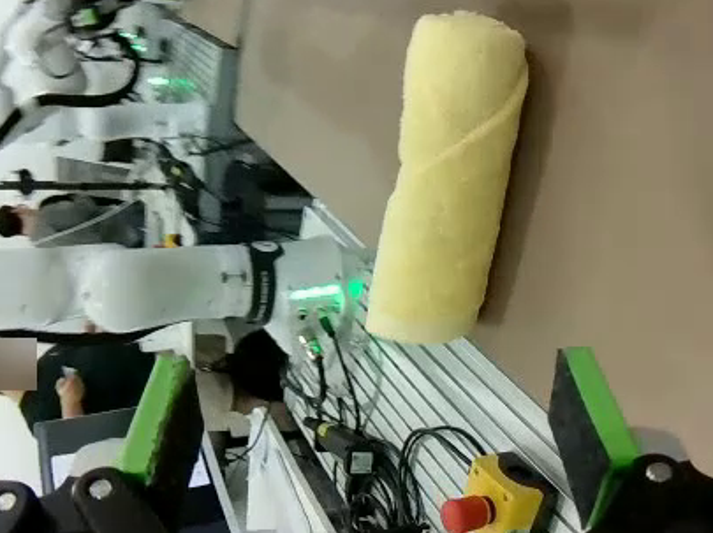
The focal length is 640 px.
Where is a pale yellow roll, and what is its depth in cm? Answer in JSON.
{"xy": [467, 69], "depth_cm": 37.4}
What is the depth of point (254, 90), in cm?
95.8
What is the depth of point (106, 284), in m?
0.786
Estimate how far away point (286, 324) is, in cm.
94.4
